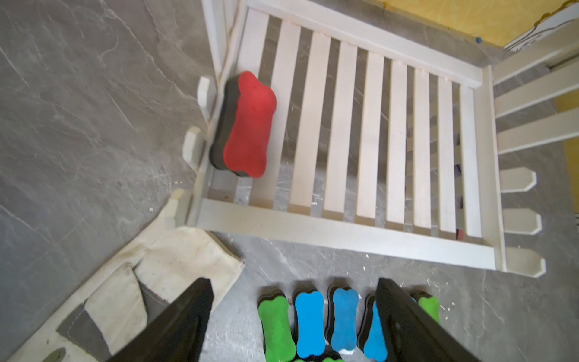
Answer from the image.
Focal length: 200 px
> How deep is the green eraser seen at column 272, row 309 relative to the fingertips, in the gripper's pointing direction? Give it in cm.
9.2cm
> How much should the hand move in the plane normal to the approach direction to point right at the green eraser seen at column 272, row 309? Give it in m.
left by 0.023m, then down by 0.167m
